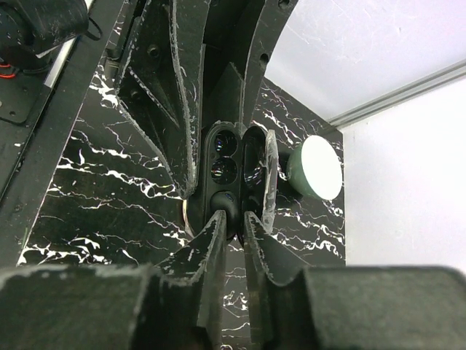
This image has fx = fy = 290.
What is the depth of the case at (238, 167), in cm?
15.3
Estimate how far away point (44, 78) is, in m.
0.40
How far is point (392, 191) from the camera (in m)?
0.73
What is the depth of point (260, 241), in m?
0.11
